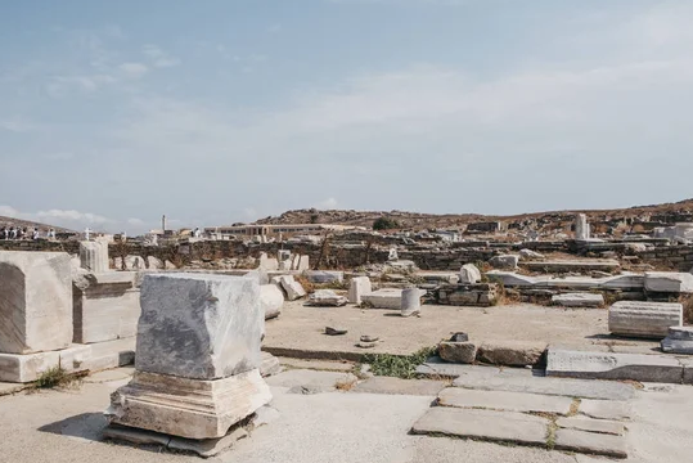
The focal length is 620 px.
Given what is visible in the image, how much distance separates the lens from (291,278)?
40.8ft

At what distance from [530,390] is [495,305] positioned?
228 inches

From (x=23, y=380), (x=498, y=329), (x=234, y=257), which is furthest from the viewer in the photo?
(x=234, y=257)

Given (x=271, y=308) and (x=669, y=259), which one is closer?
(x=271, y=308)

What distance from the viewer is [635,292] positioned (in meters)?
10.7

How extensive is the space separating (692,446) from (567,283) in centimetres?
788

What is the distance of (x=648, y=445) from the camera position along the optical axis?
154 inches

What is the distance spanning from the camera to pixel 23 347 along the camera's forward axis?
5353mm

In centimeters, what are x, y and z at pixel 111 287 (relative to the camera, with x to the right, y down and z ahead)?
(-283, 67, 737)

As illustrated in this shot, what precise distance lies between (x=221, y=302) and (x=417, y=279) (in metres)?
9.73

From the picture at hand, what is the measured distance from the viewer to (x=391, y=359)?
6589 millimetres

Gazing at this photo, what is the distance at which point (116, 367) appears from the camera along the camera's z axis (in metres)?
6.26

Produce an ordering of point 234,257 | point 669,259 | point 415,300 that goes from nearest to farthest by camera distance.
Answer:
point 415,300, point 669,259, point 234,257

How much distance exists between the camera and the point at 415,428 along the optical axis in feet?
13.7

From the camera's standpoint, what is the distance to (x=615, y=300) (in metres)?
10.7

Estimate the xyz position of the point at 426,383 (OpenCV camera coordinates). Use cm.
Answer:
(74, 141, 573)

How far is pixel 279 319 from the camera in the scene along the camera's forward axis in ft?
31.5

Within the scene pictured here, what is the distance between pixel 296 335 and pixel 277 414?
3466mm

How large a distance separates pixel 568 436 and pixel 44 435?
347 cm

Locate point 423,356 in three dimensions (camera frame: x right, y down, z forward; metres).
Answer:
(0.83, 1.35, 6.66)

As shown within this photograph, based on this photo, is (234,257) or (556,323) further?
(234,257)

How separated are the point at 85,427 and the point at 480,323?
610 centimetres

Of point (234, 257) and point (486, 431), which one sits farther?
point (234, 257)
